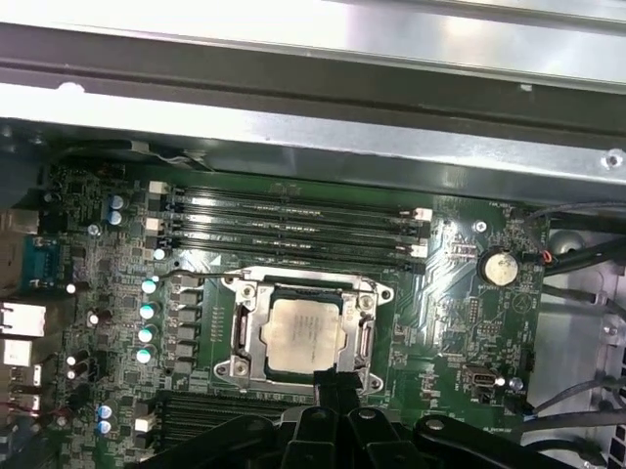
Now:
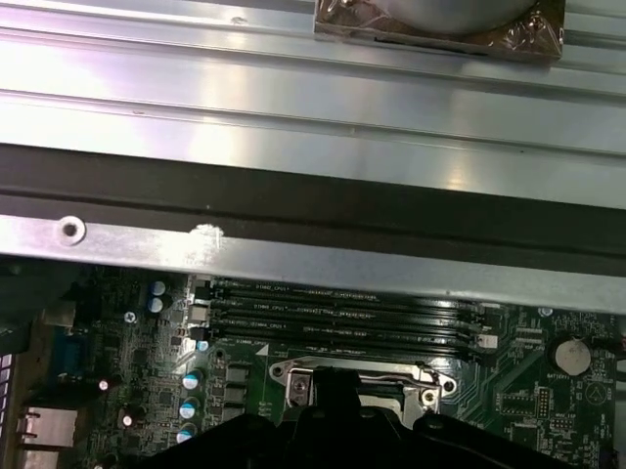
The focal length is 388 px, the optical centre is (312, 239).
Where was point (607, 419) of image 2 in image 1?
[530, 326]
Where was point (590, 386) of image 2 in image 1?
[517, 296]
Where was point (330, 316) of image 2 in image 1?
[276, 229]
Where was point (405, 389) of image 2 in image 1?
[344, 295]
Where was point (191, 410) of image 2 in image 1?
[150, 311]
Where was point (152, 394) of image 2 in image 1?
[117, 298]
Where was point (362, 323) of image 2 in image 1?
[306, 236]
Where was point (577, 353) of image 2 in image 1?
[505, 265]
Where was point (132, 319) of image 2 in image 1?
[95, 232]
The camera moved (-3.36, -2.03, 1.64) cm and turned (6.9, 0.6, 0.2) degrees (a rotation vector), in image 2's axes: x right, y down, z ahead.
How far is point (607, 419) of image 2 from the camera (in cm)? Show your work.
In image 1: (530, 326)
Lens distortion: small
Corrected for the turn = (530, 326) rotated by (-6.9, -0.6, -0.2) degrees = (533, 375)
Parallax in x = 533 − 607 = -74 px
Pixels from centre = 533 − 312 = 221 px
Depth = (focal length × move right − pixels from centre × move ahead) ÷ parallax = (388 × (-3.36) − 221 × 1.64) ÷ (-74) = (-1303.68 − 362.44) ÷ (-74) = -1666.12 ÷ (-74) = 22.5 cm
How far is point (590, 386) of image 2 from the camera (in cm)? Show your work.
In image 1: (517, 296)
Lens distortion: small
Corrected for the turn = (517, 296) rotated by (-6.9, -0.6, -0.2) degrees = (517, 344)
Parallax in x = 517 − 590 = -73 px
Pixels from centre = 517 − 312 = 205 px
Depth = (focal length × move right − pixels from centre × move ahead) ÷ parallax = (388 × (-3.36) − 205 × 1.64) ÷ (-73) = (-1303.68 − 336.2) ÷ (-73) = -1639.88 ÷ (-73) = 22.5 cm
